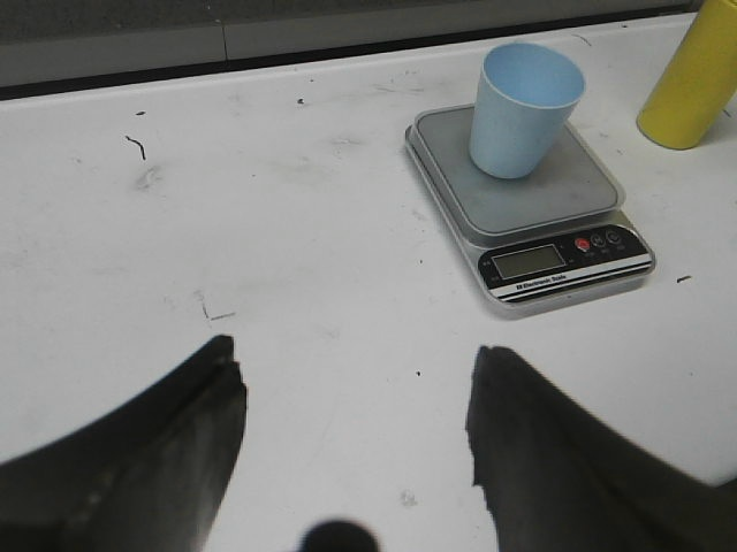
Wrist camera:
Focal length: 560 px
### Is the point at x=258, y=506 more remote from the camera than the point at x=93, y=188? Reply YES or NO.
NO

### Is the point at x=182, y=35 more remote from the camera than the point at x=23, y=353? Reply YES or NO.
YES

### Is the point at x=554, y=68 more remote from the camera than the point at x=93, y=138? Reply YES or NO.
NO

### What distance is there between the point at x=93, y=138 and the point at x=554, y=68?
38.9 centimeters

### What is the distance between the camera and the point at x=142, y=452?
7.4 centimeters

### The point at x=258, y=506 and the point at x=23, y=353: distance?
18.6 centimeters

